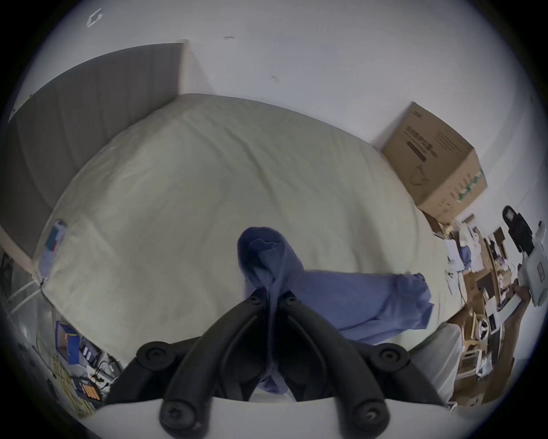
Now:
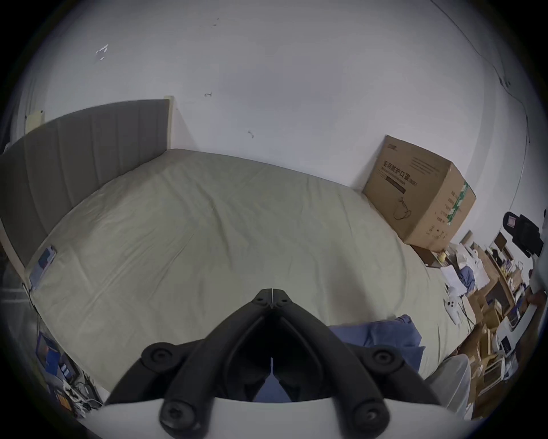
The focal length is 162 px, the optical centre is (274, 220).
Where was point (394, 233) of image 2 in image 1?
[410, 197]
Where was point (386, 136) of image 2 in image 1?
[412, 103]
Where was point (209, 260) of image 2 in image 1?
[257, 207]
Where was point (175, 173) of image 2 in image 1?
[196, 117]
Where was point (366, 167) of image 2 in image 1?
[388, 128]
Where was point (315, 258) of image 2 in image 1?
[351, 209]
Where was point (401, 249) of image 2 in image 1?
[415, 214]
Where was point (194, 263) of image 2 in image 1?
[242, 210]
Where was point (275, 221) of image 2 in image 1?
[311, 169]
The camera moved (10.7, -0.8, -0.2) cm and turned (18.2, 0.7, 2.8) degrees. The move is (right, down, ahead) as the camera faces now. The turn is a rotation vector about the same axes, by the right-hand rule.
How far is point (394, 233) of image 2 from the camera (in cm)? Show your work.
In image 1: (410, 197)
Lens distortion: too large to triangulate
Estimated depth ≈ 72.1 cm
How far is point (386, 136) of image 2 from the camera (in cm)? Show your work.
In image 1: (412, 103)
Lens distortion: too large to triangulate
Estimated depth ≈ 91.0 cm
